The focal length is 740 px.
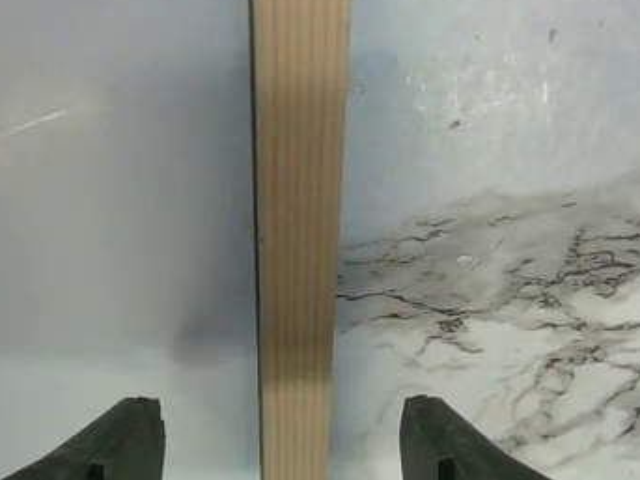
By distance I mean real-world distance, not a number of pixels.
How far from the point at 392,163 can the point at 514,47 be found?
0.031 metres

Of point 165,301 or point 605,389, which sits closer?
point 165,301

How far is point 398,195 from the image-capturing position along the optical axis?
0.155m

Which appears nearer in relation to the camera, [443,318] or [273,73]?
[273,73]

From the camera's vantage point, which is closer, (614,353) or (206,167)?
(206,167)

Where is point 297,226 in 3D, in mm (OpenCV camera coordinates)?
(-4, -2, 139)

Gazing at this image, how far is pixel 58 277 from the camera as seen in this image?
0.159m

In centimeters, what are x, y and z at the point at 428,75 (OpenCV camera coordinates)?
(2.1, -3.1, 14.4)

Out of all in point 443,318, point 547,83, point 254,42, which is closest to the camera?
point 254,42

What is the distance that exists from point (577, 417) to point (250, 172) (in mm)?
109

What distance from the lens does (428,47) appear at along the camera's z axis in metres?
0.141

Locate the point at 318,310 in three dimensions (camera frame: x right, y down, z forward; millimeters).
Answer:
(0, 15, 149)

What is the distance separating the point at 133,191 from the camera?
0.151m

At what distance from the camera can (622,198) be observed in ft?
0.524

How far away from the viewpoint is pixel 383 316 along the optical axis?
6.70 inches

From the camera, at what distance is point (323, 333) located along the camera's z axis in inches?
5.96

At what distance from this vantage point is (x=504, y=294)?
170 millimetres

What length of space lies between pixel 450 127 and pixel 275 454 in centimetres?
8.2

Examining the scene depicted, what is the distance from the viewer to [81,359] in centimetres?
17.0

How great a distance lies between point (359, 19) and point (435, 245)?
0.051 m

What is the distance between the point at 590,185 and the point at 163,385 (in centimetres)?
10.8

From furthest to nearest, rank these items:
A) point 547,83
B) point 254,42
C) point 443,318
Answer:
point 443,318, point 547,83, point 254,42
